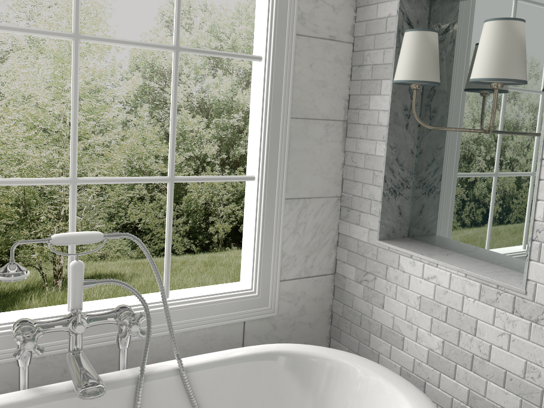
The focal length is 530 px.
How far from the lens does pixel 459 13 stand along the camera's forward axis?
2174 millimetres

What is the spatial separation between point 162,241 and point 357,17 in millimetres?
5749

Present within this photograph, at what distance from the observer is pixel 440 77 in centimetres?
227

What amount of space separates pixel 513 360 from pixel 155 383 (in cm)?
124

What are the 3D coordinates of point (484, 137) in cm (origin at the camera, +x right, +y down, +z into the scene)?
(84, -26, 211)

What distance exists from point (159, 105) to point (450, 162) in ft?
18.4

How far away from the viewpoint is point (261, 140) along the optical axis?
2.30 meters

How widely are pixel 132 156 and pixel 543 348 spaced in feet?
20.3

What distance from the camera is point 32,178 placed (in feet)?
6.10

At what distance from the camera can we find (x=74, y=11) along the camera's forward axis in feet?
5.99

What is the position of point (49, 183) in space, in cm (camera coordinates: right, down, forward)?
(-80, -7, 189)

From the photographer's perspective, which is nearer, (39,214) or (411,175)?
(411,175)

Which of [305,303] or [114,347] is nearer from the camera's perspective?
[114,347]

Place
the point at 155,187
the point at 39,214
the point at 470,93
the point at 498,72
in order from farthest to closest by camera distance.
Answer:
the point at 155,187 > the point at 39,214 > the point at 470,93 > the point at 498,72

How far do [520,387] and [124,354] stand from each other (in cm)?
138

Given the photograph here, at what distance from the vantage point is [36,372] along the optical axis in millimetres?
1964

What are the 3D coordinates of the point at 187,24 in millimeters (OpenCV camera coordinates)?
(-1172, -2493, 7240)

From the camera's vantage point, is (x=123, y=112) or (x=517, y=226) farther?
(x=123, y=112)

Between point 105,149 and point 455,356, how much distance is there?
19.2ft

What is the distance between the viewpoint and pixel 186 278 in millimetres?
7954

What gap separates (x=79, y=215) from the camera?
6.95 meters

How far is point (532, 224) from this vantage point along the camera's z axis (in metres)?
1.76

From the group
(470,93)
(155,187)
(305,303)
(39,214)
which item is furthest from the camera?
(155,187)
